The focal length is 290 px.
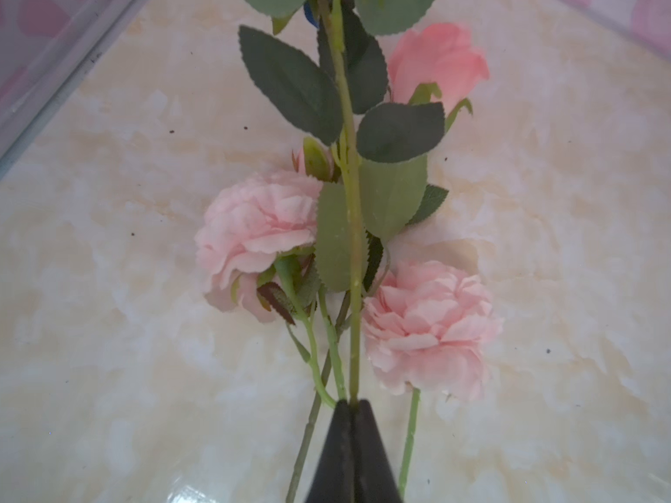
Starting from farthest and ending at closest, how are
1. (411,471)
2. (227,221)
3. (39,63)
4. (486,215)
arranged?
(39,63), (486,215), (411,471), (227,221)

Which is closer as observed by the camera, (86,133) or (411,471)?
(411,471)

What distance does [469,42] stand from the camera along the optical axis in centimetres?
15.8

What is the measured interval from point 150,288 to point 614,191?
310 millimetres

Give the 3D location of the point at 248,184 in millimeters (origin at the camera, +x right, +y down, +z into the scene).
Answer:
(-38, -28, 132)

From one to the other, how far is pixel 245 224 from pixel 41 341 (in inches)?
5.62

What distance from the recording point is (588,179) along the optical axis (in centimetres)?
19.7

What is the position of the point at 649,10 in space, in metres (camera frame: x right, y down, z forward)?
(0.258, -0.184, 0.225)

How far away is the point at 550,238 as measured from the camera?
0.188 metres

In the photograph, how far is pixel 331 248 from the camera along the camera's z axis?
0.437 ft

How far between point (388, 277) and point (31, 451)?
0.203 metres

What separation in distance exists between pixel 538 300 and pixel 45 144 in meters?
0.321

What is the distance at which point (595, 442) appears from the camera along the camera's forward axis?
167 millimetres

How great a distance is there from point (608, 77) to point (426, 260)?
203mm

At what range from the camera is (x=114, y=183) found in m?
0.186

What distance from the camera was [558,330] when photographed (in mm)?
178

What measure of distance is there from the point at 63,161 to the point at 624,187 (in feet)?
1.221

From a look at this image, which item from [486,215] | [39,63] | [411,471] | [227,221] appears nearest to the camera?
[227,221]

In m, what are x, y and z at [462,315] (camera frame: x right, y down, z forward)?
(0.059, 0.027, 0.131)

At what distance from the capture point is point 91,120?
0.192 m

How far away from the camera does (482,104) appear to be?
0.204m

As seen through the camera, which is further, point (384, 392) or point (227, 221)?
point (384, 392)
